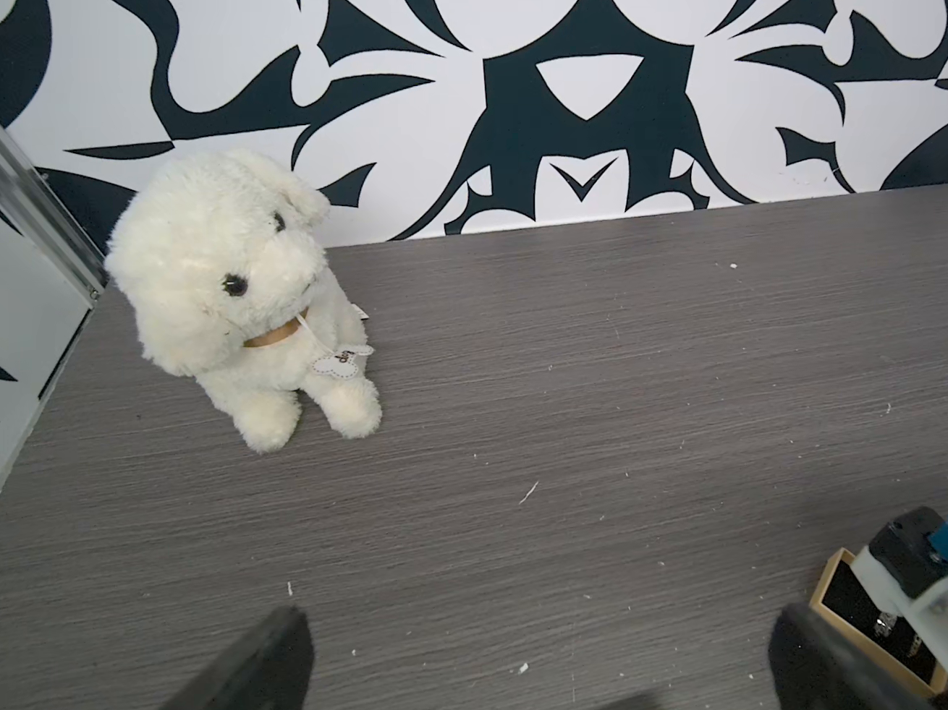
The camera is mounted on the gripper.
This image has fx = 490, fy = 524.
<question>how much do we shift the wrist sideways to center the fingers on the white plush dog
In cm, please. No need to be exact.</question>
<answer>18 centimeters left</answer>
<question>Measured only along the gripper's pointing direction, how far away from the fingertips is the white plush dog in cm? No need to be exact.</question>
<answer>23 centimeters</answer>
